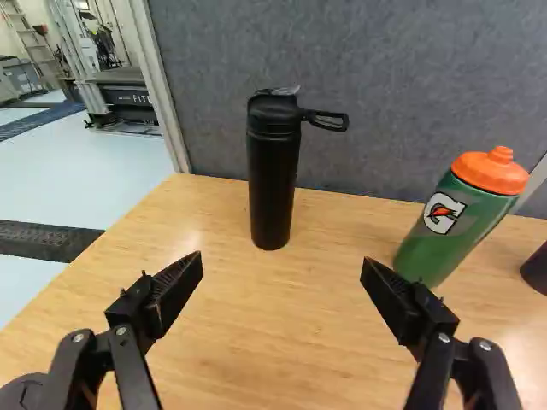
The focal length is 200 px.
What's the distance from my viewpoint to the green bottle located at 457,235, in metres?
about 0.249 metres

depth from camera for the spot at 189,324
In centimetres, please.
about 29.2 centimetres

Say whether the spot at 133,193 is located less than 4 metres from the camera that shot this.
yes

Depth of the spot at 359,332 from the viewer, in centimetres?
about 28.2 centimetres

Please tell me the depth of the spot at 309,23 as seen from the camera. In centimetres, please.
about 35.3 centimetres

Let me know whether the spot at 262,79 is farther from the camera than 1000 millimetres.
no

